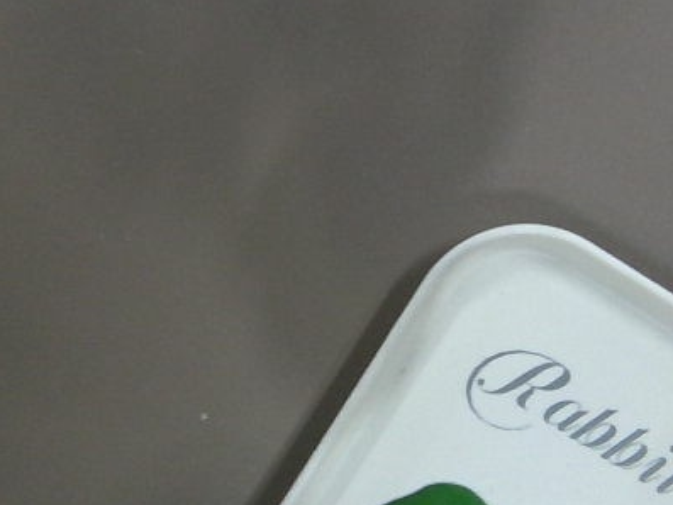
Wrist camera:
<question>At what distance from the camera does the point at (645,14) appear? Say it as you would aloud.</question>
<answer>Twenty-three centimetres</answer>
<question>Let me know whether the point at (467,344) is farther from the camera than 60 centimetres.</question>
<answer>Nope</answer>
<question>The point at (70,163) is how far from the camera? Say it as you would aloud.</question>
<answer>Twenty-four centimetres</answer>
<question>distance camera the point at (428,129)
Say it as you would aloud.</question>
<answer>Twenty-three centimetres</answer>
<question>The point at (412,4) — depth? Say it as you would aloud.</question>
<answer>Twenty-three centimetres</answer>
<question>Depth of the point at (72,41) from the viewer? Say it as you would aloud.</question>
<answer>Twenty-four centimetres</answer>
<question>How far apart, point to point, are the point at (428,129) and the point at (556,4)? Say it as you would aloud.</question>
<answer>Five centimetres</answer>
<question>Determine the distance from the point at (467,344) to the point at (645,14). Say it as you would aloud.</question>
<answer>Eleven centimetres</answer>
